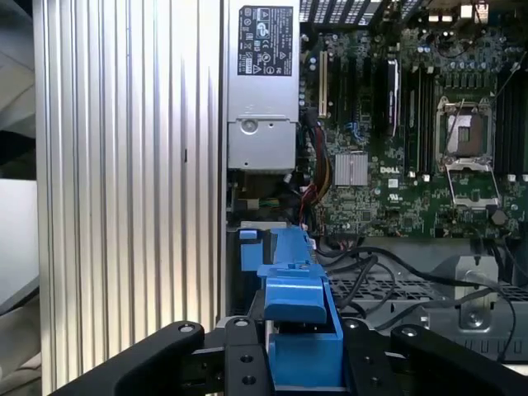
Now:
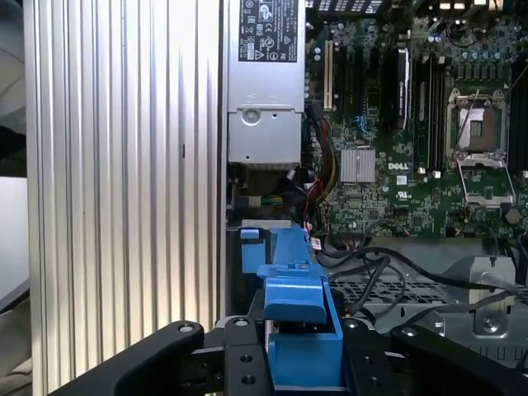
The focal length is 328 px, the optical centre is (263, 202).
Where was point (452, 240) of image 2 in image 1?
[442, 240]
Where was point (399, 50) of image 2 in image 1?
[389, 62]
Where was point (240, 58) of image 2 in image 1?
[239, 72]
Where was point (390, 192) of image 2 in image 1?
[382, 195]
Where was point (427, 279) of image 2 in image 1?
[418, 277]
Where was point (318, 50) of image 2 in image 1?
[313, 60]
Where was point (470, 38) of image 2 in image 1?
[458, 48]
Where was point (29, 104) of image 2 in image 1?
[38, 110]
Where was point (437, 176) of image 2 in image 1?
[426, 180]
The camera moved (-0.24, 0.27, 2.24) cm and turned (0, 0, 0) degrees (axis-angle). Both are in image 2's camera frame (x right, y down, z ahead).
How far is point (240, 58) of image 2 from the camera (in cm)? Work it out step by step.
In image 1: (239, 72)
Lens distortion: small
With the camera's turn undone = (239, 72) rotated by (0, 0, 0) degrees = (239, 72)
Shift in y = 72 - 58 = 14 px
Pixels from centre = 72 - 202 = -130 px
Depth = (focal length * move down - pixels from centre * move ahead) / shift = (328 * 0.27 - (-130) * 2.24) / 14 = (88.56 - (-291.2)) / 14 = 379.76 / 14 = 27.1 cm
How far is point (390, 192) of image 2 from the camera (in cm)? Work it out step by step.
In image 1: (382, 195)
Lens distortion: small
With the camera's turn undone = (382, 195) rotated by (0, 0, 0) degrees = (382, 195)
Shift in x = 382 - 390 = -8 px, too small to triangulate
Depth by eye ~ 42.6 cm
